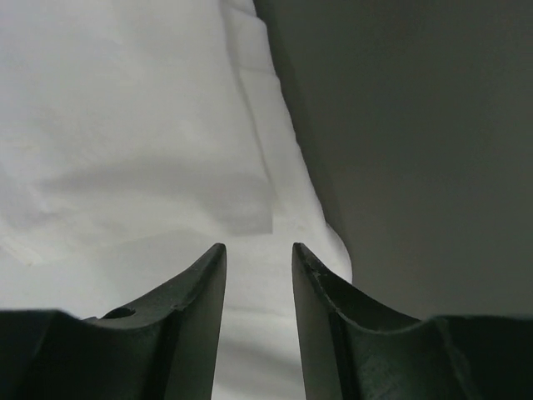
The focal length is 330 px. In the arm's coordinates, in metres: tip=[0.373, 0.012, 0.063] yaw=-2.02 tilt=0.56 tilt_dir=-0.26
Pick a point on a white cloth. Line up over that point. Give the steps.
White cloth: pixel (258, 362)
Where the gripper would land: (268, 212)
Error right in the picture ≈ -0.005 m
Error up in the picture ≈ -0.118 m
Picture right, in the arm's axes = (cos(yaw), sin(yaw)) = (cos(-2.02), sin(-2.02)) = (-0.434, -0.901)
Picture up, in the arm's axes = (-sin(yaw), cos(yaw)) = (0.901, -0.434)
Move = error right * picture right + error up * picture up = -0.005 * (-0.434, -0.901) + (-0.118) * (0.901, -0.434) = (-0.104, 0.056) m
New position = tip + move = (0.373, 0.012) + (-0.104, 0.056) = (0.269, 0.068) m
Length of the move = sqrt((-0.104)^2 + 0.056^2) = 0.118 m
Already lined up (within 0.02 m)? 0.118 >= 0.02, so no
